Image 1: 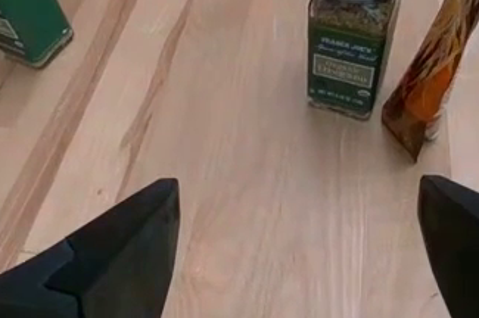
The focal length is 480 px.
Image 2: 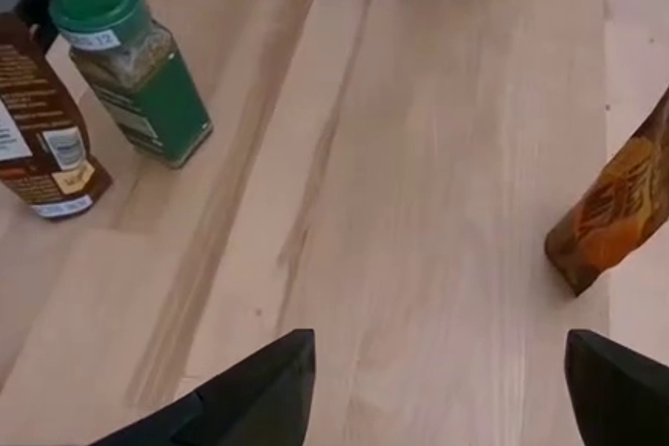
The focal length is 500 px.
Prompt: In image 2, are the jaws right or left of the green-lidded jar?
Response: Right.

